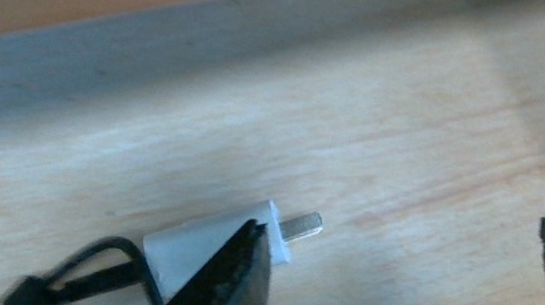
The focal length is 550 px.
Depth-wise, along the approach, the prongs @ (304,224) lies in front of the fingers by five inches.
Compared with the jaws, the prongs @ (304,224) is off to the left.
